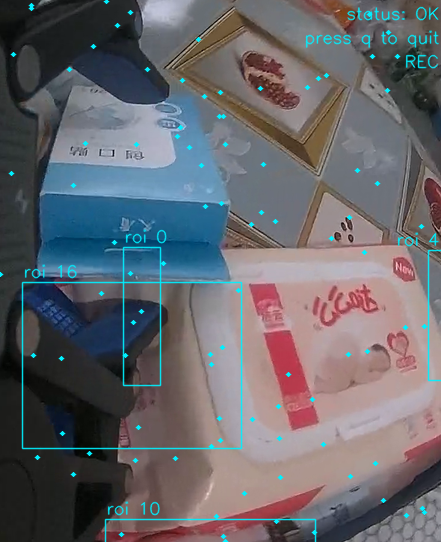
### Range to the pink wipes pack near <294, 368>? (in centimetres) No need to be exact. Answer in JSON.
{"value_cm": 15}

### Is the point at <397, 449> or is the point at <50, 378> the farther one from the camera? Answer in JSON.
{"value": "point at <397, 449>"}

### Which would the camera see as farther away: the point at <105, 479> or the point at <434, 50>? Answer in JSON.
{"value": "point at <434, 50>"}

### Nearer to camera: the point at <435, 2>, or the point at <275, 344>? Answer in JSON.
{"value": "point at <275, 344>"}

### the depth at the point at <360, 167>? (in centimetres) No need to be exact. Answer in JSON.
{"value_cm": 31}

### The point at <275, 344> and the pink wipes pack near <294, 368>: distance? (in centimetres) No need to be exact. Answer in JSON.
{"value_cm": 1}

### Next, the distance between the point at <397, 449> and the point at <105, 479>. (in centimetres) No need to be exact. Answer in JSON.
{"value_cm": 11}

